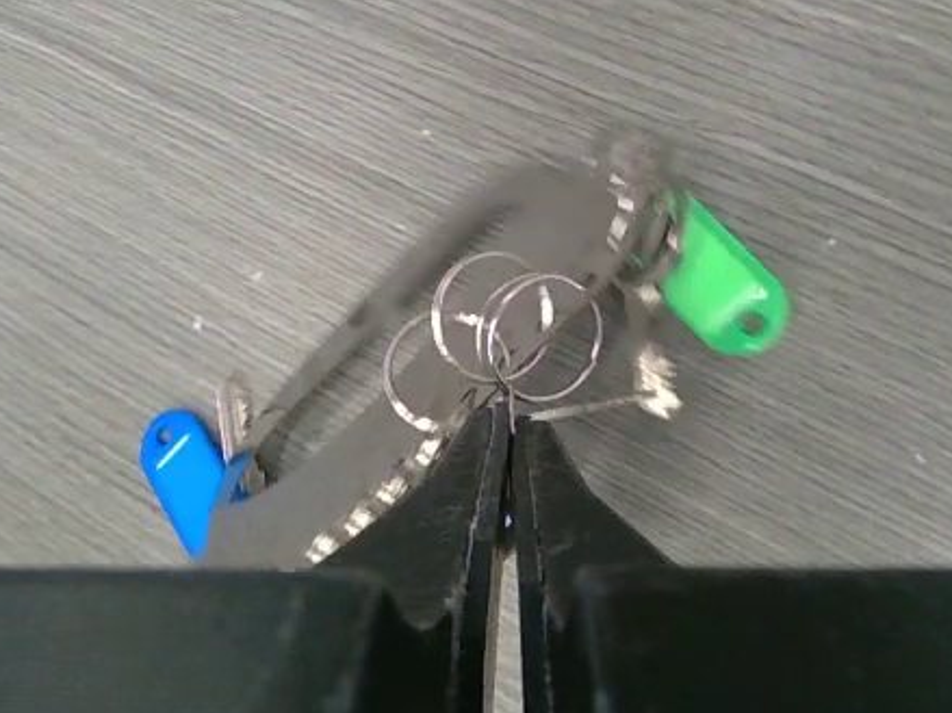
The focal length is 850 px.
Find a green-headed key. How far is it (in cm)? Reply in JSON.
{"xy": [721, 295], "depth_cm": 18.7}
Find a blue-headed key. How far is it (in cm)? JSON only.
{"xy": [181, 473], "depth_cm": 23.4}
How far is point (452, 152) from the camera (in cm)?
22.2
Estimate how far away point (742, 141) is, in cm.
20.3
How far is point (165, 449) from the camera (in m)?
0.236
